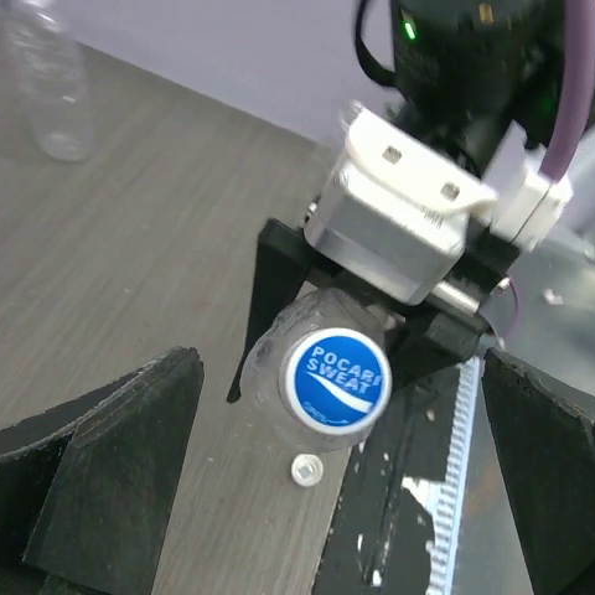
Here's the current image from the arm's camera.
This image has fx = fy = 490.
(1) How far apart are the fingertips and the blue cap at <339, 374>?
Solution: 16 mm
